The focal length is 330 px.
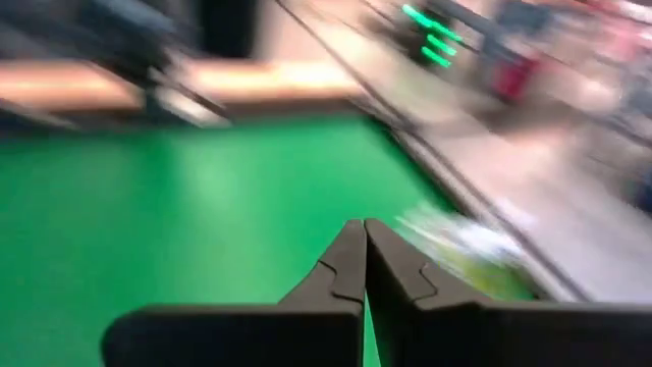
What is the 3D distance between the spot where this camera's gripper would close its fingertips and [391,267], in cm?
3.8

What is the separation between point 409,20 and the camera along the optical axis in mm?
3586

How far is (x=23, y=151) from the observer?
15.96 inches

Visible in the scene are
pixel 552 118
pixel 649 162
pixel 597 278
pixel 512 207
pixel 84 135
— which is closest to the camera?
pixel 84 135

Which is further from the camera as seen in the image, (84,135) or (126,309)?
(84,135)

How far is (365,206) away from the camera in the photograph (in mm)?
445

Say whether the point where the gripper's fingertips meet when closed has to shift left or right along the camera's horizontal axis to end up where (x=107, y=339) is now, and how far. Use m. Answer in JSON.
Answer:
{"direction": "left", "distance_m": 0.034}

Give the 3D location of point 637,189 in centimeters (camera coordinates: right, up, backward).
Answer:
(211.9, -5.8, -221.4)

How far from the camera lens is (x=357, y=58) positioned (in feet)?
10.026

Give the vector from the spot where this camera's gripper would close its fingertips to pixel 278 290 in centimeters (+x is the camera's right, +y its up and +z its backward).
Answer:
(-5.7, -9.2, -22.2)

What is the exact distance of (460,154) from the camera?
216.4 cm

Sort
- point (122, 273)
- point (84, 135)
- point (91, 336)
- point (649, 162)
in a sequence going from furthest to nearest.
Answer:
point (649, 162), point (84, 135), point (122, 273), point (91, 336)

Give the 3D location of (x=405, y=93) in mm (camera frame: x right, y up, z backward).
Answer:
(667, 717, -2703)

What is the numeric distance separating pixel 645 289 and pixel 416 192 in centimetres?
184.9

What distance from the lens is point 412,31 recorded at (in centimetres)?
336.3

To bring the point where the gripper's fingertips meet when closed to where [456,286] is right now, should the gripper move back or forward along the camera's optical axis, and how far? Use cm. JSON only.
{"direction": "back", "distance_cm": 4.7}

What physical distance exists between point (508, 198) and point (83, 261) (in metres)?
2.055

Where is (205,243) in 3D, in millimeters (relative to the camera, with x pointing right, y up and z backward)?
(-129, -68, -356)

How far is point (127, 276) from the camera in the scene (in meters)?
0.312

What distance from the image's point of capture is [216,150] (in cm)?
47.3

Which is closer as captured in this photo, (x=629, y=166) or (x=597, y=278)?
(x=597, y=278)

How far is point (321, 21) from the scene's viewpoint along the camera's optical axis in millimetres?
3604

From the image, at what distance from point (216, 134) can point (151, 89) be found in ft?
0.355

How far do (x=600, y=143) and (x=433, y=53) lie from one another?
1.584 metres

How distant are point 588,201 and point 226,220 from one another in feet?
7.949

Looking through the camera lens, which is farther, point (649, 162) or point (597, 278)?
point (649, 162)

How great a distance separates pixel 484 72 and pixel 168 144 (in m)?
3.449
